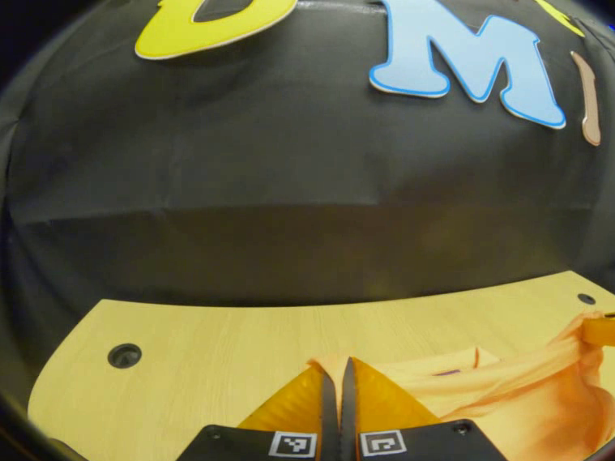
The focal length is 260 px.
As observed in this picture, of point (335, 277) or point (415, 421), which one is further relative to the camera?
point (335, 277)

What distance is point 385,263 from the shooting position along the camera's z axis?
1.236 feet

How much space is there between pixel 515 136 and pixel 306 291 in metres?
0.460

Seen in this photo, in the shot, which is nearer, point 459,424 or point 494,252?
point 459,424

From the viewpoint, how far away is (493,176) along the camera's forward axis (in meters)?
0.334

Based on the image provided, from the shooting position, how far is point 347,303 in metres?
0.400

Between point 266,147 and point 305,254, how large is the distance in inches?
7.02

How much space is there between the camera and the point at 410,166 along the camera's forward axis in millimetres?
332

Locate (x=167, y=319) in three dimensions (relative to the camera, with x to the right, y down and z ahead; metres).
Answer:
(-0.228, 0.154, 0.347)

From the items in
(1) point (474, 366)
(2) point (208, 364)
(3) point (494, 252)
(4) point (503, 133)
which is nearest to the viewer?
(1) point (474, 366)

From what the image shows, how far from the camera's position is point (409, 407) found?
0.077 metres

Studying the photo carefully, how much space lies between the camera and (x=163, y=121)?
31.2cm

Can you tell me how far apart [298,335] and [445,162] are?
1.153 ft

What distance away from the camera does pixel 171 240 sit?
357 mm

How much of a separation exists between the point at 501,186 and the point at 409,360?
338 millimetres

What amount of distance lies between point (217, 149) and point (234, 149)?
2.5 centimetres

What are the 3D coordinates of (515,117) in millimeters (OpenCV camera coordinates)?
(342, -232, 293)

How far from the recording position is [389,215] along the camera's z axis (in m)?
0.352

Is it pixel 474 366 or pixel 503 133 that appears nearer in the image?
pixel 474 366

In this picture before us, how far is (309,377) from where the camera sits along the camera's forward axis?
0.111 meters

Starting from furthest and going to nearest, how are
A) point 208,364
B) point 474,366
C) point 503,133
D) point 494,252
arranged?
point 494,252
point 503,133
point 208,364
point 474,366

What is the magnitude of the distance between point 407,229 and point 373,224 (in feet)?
0.182

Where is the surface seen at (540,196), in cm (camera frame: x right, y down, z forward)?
(42.3, -8.3, 33.2)
